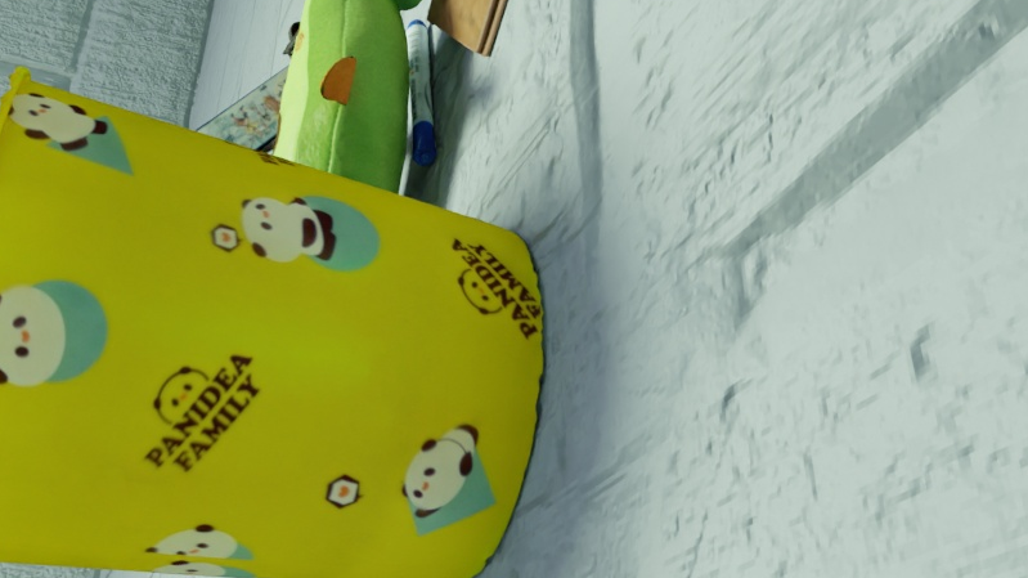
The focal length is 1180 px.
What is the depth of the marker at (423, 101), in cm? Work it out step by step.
Edges: (417, 19), (425, 167)
Actual size across the view ≈ 10.3 cm
Size in the image = sqrt((425 - 417)^2 + (167 - 19)^2) = 148 px
Depth = focal length * actual size / size in the image = 1180 * 10.3 / 148 = 82.1 cm
